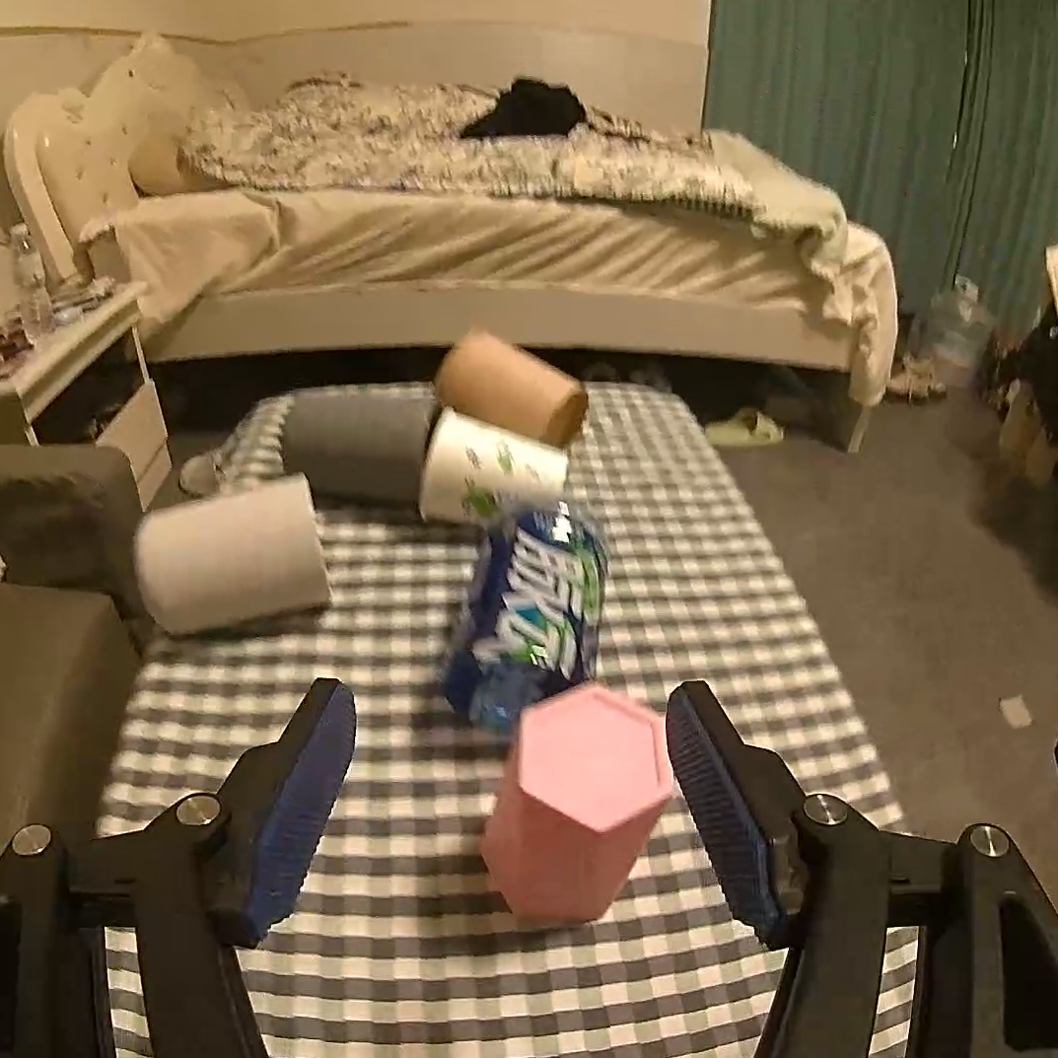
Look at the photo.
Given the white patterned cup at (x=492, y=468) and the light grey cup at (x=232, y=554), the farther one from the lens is the white patterned cup.
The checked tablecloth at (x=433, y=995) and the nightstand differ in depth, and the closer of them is the checked tablecloth.
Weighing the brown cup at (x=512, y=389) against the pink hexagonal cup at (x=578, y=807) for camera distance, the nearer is the pink hexagonal cup.
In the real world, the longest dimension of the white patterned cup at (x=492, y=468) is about eight centimetres.
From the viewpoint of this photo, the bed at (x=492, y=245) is one hundred fourteen centimetres away.
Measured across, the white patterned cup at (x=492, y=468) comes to six centimetres.
